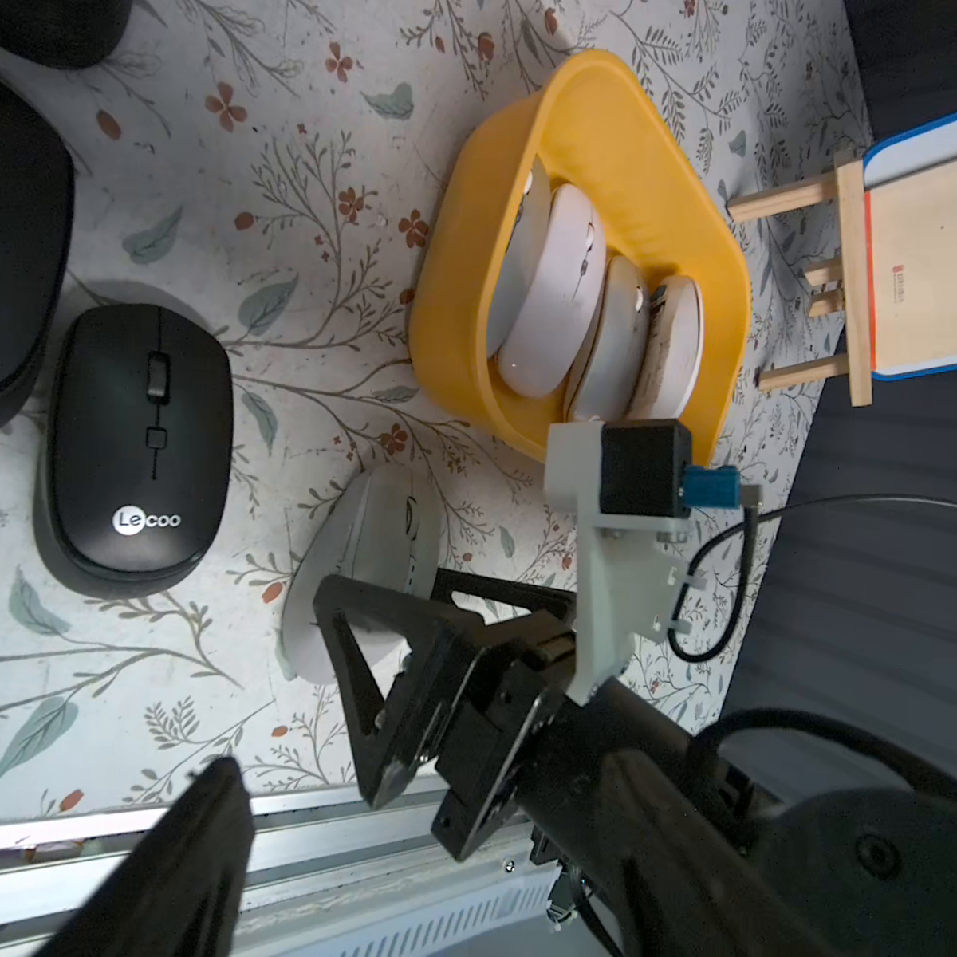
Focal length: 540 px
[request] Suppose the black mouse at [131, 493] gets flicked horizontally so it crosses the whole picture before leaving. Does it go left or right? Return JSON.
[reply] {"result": "right"}
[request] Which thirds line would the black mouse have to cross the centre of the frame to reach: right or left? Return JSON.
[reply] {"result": "right"}
